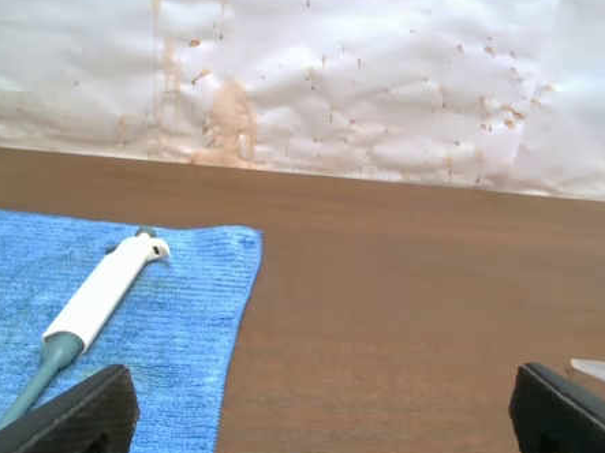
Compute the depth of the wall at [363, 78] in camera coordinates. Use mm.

566

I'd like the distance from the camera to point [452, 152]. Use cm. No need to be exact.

60

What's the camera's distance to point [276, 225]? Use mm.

491

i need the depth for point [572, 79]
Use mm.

553

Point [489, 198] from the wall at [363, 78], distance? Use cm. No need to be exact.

23

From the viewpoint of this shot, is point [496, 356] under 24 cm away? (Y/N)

N

